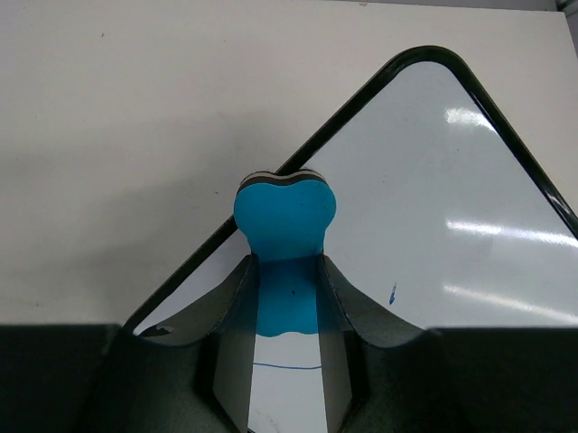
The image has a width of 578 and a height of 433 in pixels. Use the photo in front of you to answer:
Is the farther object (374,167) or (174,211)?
(174,211)

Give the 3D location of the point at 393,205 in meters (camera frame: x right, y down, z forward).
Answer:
(0.046, -0.008, 0.159)

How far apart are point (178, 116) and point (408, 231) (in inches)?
6.62

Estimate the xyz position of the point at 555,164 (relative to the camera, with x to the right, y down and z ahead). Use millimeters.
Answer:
(348, -76, 460)

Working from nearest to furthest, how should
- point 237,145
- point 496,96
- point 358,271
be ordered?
point 358,271
point 237,145
point 496,96

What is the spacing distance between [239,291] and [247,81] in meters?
0.209

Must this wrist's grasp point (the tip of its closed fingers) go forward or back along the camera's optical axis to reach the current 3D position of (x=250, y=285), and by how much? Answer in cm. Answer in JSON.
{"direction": "back", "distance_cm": 3.7}

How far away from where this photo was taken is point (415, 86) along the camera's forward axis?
0.139 metres

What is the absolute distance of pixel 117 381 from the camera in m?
0.034

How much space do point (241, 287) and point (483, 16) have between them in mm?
492

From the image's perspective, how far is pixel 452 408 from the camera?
31mm

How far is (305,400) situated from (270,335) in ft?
0.258

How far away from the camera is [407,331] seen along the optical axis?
7.2cm

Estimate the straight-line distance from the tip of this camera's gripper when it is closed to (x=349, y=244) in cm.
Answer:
3.4

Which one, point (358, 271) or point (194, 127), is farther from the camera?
point (194, 127)

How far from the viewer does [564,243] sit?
166 mm

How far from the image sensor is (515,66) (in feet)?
1.469

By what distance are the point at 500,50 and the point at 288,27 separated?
1.001 ft

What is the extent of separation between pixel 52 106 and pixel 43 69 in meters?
0.023

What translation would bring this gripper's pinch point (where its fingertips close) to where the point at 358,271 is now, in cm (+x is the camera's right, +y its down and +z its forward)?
(3.5, 0.7, 2.3)

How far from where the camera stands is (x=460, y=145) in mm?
149

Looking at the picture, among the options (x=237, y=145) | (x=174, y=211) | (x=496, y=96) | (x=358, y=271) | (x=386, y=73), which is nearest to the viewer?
(x=386, y=73)

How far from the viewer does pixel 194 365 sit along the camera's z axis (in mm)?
48

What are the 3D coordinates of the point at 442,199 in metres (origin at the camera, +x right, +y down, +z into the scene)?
(0.068, -0.010, 0.159)

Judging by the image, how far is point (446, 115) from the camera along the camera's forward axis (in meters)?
0.144

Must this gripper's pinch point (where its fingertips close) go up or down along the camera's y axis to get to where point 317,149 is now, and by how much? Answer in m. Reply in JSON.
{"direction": "up", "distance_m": 0.048}

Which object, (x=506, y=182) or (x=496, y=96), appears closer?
(x=506, y=182)
